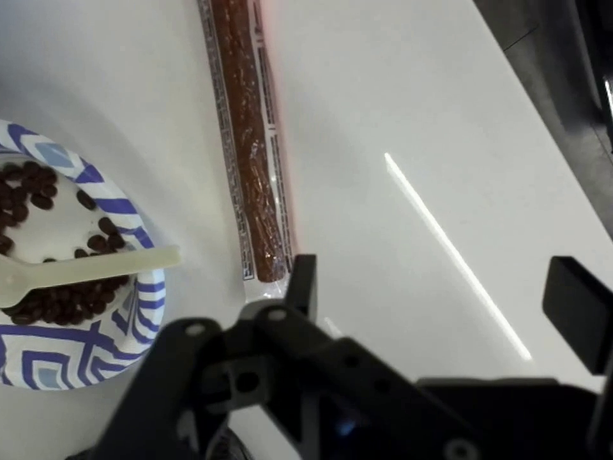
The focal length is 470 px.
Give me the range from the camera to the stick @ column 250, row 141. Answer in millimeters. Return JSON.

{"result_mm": 223}

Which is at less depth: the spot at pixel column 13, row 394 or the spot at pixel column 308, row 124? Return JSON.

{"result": "spot at pixel column 308, row 124"}

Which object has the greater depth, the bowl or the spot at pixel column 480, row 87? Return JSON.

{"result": "bowl"}

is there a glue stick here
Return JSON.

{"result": false}

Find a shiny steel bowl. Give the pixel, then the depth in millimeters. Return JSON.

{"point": null, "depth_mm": null}

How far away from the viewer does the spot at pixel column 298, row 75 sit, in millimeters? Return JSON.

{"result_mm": 218}

